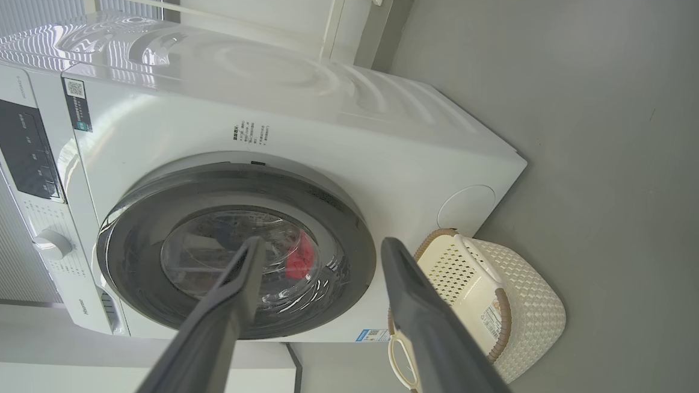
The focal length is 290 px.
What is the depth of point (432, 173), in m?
0.482
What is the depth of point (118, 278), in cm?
51.6
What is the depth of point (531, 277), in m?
0.429
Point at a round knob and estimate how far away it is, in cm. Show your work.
Position in the image: (53, 247)
Edge pixels: (39, 233), (63, 256)
Size in the image = √((63 − 39)² + (256 − 233)²) = 33 px
Physical size ≈ 5.3 cm
Distance = focal length × physical size ÷ size in the image = 290 × 5.3 ÷ 33 = 46.6 cm
